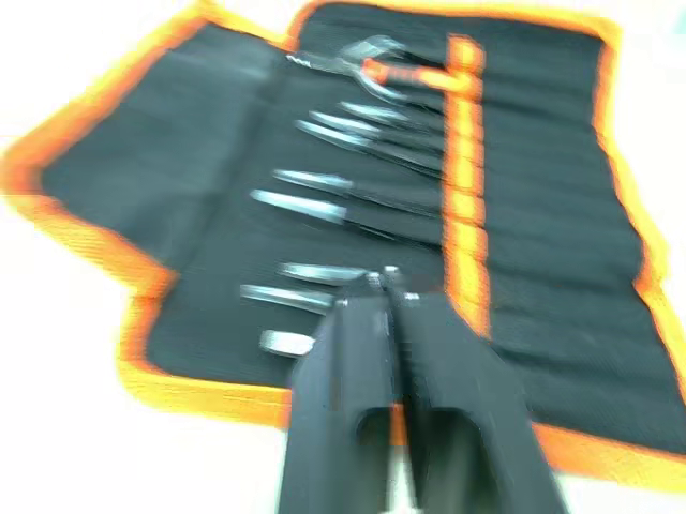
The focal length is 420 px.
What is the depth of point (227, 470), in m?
0.11
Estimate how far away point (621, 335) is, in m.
0.14
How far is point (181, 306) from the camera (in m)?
0.13
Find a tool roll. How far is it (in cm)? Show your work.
Location: (144, 176)
Endpoints: (9, 153), (665, 258)
Size in pixels = √((665 − 9)² + (258 − 153)²) = 664 px
Physical size ≈ 25.3 cm
Distance from the camera = focal length × physical size / size in pixels = 420 × 25.3 / 664 = 16.0 cm
